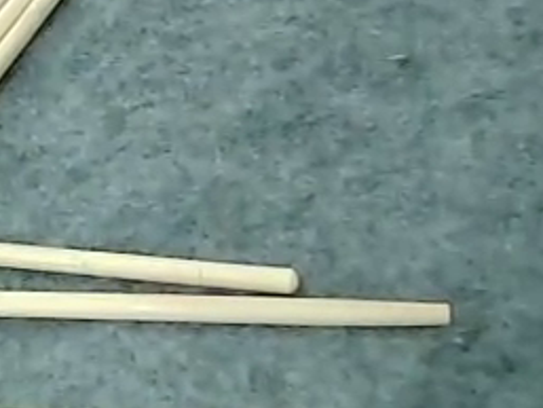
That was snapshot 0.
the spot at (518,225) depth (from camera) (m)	0.21
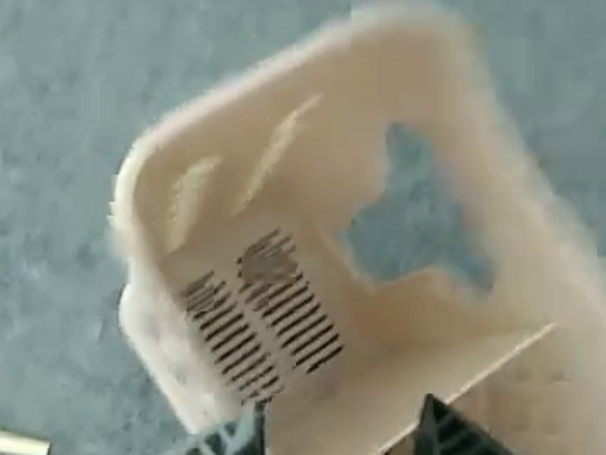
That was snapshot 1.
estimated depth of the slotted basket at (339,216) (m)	0.31
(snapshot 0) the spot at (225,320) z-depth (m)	0.20
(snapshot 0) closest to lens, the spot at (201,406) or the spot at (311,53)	spot at (201,406)
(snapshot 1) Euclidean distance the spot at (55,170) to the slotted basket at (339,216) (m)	0.11
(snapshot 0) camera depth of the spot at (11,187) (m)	0.22
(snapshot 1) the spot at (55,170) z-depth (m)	0.29
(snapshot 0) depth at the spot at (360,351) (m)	0.19
